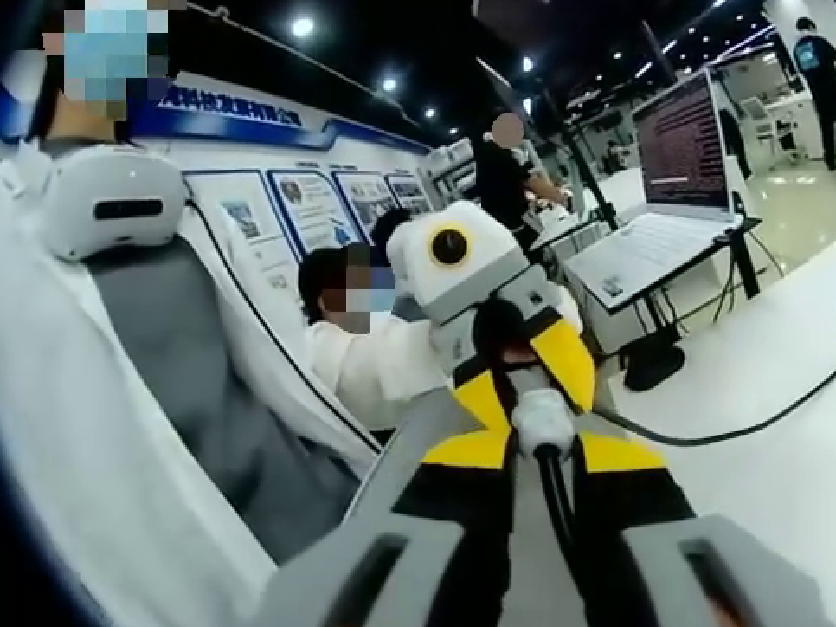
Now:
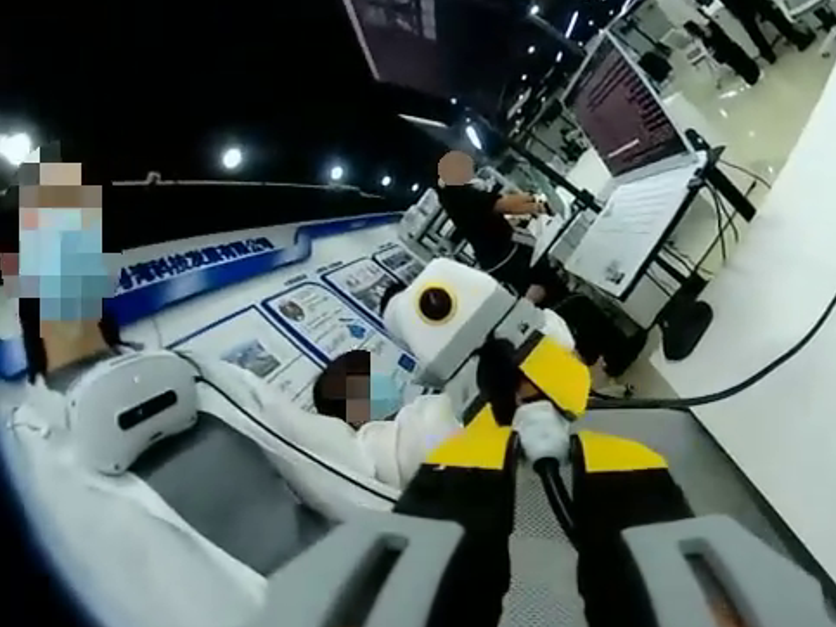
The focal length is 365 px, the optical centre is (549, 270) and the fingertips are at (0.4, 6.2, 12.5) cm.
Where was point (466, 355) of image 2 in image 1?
[465, 306]
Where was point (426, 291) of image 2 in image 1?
[445, 231]
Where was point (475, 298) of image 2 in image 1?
[488, 253]
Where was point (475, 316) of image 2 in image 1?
[484, 270]
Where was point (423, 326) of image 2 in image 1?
[430, 264]
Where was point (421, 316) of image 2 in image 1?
[431, 253]
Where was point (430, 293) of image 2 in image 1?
[448, 234]
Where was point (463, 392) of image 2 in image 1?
[454, 344]
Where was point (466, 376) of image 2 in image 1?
[460, 328]
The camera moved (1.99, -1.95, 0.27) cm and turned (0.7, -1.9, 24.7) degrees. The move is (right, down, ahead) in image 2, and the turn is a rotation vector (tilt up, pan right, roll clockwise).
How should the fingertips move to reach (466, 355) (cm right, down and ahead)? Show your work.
Match in image 1: (465, 306)
Lens distortion: too large to triangulate
Estimated depth ≈ 23.6 cm
Right of the camera ≈ -5.6 cm
Down from the camera ≈ 5.7 cm
Offset = (right, down, depth) - fingertips = (-5.6, 5.7, 23.6) - (0.4, 6.2, 12.5) = (-6.0, -0.5, 11.1) cm
Is that point where the fingertips would close? no
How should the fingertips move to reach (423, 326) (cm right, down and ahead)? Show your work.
Match in image 1: (430, 264)
Lens distortion: too large to triangulate
Estimated depth ≈ 23.1 cm
Right of the camera ≈ -8.4 cm
Down from the camera ≈ 3.7 cm
Offset = (right, down, depth) - fingertips = (-8.4, 3.7, 23.1) - (0.4, 6.2, 12.5) = (-8.8, -2.5, 10.6) cm
Is that point where the fingertips would close? no
